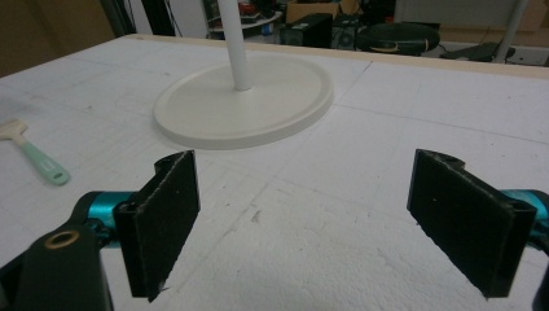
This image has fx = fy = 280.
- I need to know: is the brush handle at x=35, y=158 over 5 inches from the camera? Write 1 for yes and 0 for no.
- 1
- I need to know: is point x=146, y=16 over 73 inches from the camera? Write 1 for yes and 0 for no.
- 0
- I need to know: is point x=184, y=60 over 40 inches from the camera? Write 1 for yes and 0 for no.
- 0
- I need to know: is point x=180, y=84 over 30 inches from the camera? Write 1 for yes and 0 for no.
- 0
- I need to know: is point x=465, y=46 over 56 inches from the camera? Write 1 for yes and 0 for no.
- 1
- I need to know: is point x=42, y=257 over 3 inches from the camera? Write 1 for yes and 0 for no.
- 0
